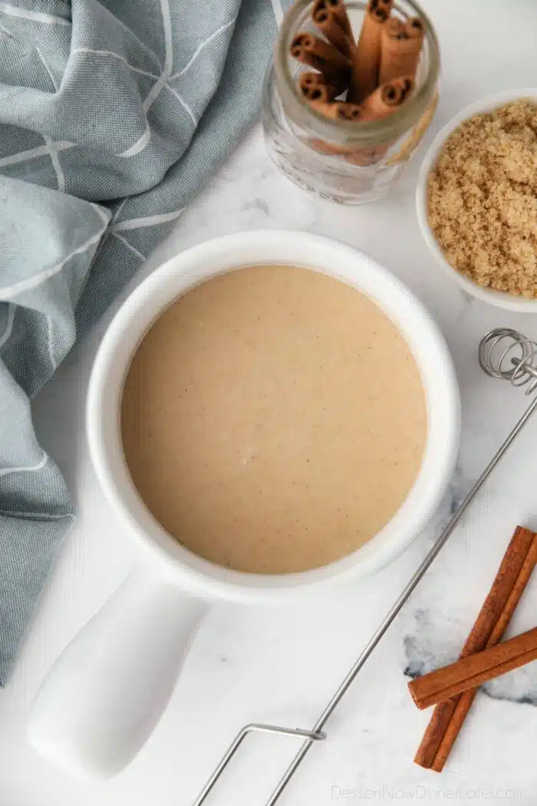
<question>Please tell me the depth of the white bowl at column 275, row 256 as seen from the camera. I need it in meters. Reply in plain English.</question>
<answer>The camera sees the white bowl at column 275, row 256 at a depth of 0.514 m.</answer>
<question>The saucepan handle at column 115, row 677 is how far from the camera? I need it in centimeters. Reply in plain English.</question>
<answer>From the viewpoint of this photo, the saucepan handle at column 115, row 677 is 49.7 cm away.</answer>
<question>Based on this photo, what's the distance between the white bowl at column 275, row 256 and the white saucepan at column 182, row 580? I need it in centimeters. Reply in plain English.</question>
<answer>The actual distance between the white bowl at column 275, row 256 and the white saucepan at column 182, row 580 is close to 11.6 cm.</answer>
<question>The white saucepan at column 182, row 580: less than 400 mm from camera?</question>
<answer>no</answer>
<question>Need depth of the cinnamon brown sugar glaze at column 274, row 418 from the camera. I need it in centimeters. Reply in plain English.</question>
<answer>Relative to the camera, the cinnamon brown sugar glaze at column 274, row 418 sits at a depth of 51.2 cm.</answer>
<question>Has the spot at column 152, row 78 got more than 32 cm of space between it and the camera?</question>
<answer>yes</answer>
